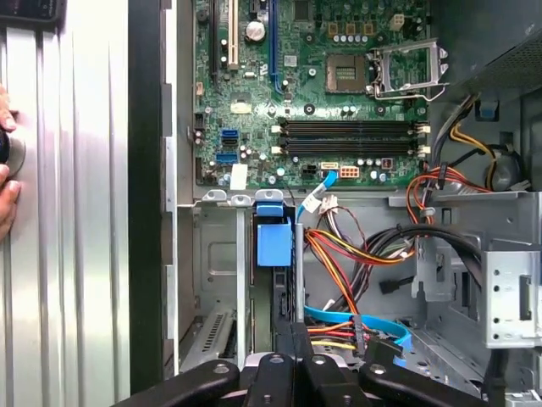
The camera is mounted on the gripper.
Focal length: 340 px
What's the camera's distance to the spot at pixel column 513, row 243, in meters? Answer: 0.228
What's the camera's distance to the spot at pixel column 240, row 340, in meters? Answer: 0.213
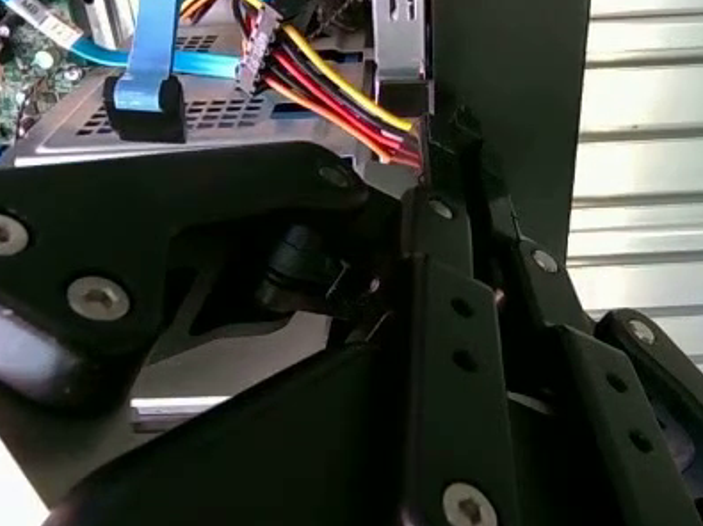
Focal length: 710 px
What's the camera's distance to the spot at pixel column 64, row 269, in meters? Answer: 0.076
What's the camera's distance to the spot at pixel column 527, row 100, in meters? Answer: 0.163
